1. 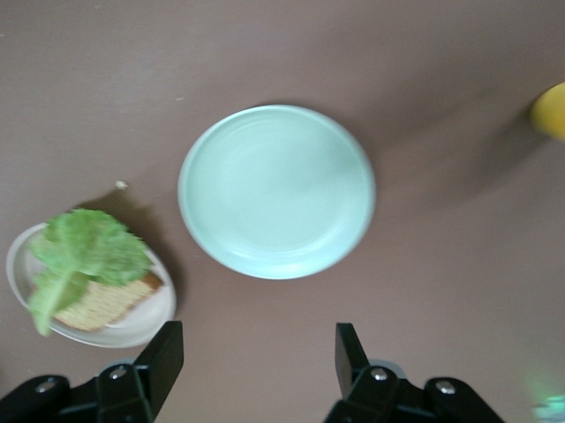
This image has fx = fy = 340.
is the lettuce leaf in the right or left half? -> left
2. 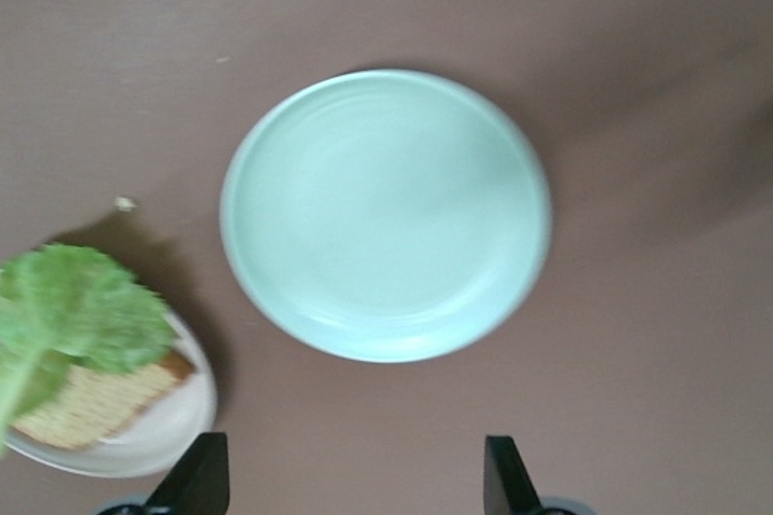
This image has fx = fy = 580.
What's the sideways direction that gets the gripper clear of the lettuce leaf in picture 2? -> right
